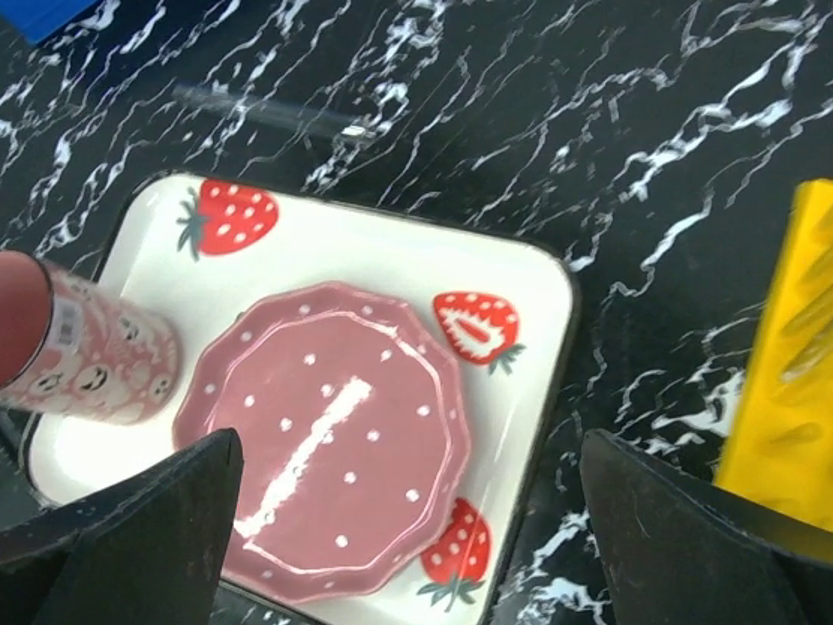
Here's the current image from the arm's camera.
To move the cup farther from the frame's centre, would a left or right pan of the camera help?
right
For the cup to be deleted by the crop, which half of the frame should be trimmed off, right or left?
left
